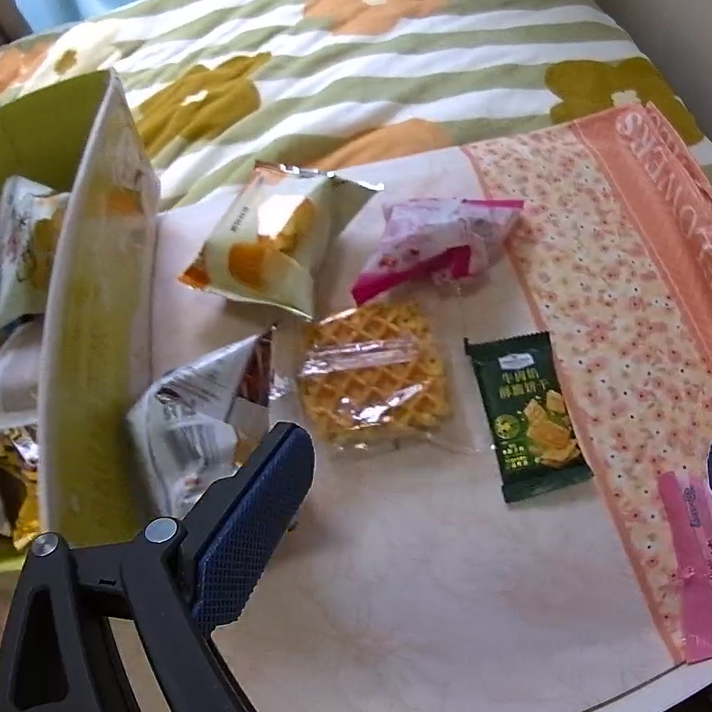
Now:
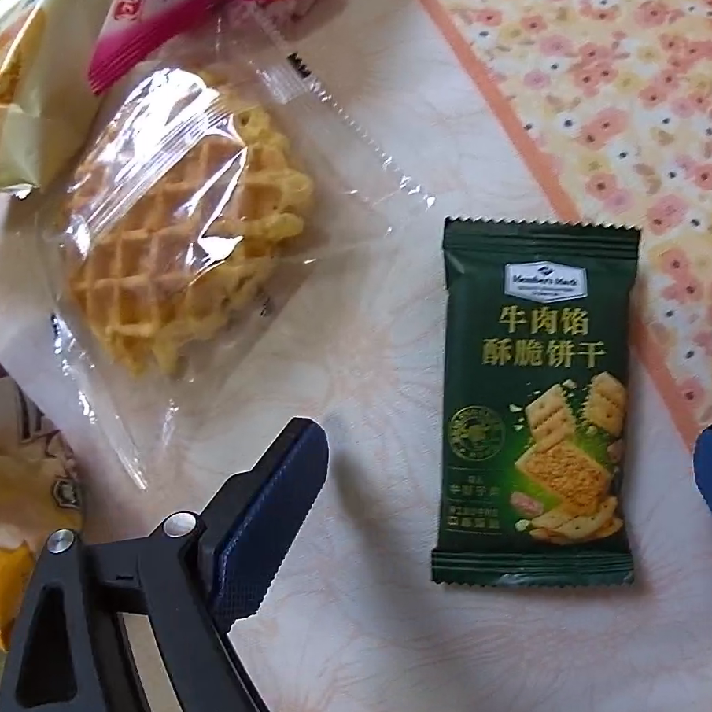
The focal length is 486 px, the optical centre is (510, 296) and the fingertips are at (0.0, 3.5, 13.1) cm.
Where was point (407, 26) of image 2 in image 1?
[512, 295]
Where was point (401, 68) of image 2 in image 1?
[507, 318]
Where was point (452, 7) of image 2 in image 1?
[533, 286]
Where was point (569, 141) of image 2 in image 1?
[579, 370]
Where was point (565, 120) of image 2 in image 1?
[579, 360]
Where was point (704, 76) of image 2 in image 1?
[653, 343]
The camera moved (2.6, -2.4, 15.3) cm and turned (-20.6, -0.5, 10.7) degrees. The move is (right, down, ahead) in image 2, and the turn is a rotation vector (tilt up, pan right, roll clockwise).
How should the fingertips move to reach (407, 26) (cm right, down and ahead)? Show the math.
Same point in image 1: (512, 295)
Lens distortion: too large to triangulate
Estimated depth ≈ 14.1 cm
Right of the camera ≈ -3.5 cm
Down from the camera ≈ -9.0 cm
From the fingertips = (right, down, depth) − fingertips = (-3.5, -9.0, 14.1) − (0.0, 3.5, 13.1) = (-3.5, -12.5, 1.0) cm
Between the fingers? no
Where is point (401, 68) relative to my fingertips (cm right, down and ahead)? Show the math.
Same point in image 1: (507, 318)
Lens distortion: too large to triangulate
Estimated depth ≈ 13.8 cm
Right of the camera ≈ -3.4 cm
Down from the camera ≈ -7.2 cm
From the fingertips = (right, down, depth) − fingertips = (-3.4, -7.2, 13.8) − (0.0, 3.5, 13.1) = (-3.4, -10.7, 0.7) cm
Between the fingers? no
